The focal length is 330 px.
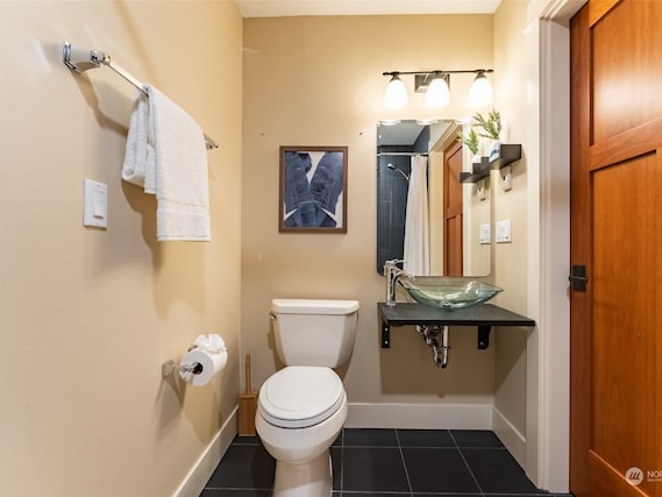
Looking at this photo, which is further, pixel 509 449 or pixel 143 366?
pixel 509 449

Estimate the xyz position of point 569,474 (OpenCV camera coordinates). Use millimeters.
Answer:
(1013, 957, 1383)

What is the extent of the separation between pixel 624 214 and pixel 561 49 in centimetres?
77

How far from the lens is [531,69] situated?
146 cm

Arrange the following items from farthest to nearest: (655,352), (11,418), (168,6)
1. (168,6)
2. (655,352)
3. (11,418)

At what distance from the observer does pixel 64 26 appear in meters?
0.77

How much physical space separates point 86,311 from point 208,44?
1.28 meters

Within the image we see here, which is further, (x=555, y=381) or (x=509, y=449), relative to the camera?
(x=509, y=449)

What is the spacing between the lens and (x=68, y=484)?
78 cm

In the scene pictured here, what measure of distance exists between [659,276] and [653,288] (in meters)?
0.05

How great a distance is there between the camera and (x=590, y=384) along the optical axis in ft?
4.21

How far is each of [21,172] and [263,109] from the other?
1480 mm

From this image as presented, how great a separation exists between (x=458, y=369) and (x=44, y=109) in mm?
2070

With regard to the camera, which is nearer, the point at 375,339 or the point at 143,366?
the point at 143,366

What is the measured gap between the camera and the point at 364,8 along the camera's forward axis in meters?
1.89

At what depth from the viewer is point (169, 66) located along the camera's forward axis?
1214 mm

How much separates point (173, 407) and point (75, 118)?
3.25ft

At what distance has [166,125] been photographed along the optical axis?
38.1 inches

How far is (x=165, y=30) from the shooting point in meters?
1.18

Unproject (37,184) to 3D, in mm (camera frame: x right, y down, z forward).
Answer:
(-607, -133, 706)

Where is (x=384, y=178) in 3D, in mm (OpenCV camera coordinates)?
(314, -406, 1928)

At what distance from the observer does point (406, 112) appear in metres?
1.93

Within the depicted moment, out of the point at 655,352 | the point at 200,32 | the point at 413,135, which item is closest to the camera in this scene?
the point at 655,352
